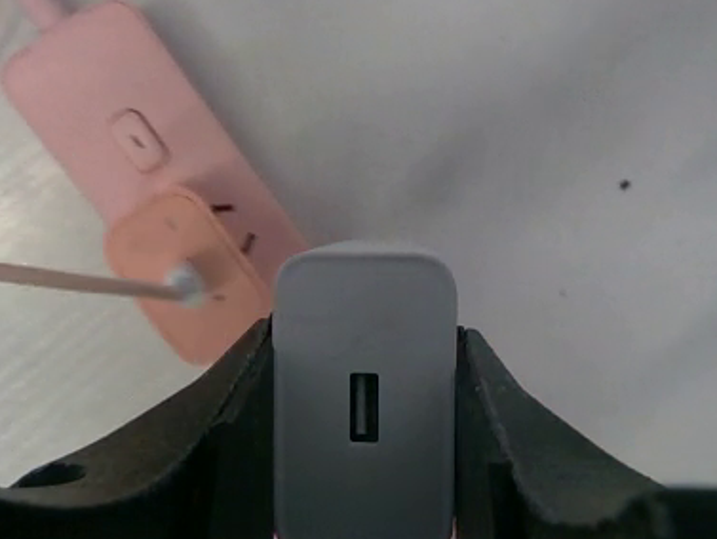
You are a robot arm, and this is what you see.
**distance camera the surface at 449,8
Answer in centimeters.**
25.8

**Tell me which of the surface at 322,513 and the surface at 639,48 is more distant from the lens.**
surface at 639,48

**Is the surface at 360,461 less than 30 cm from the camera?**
yes

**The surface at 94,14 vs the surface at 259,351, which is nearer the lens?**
surface at 259,351

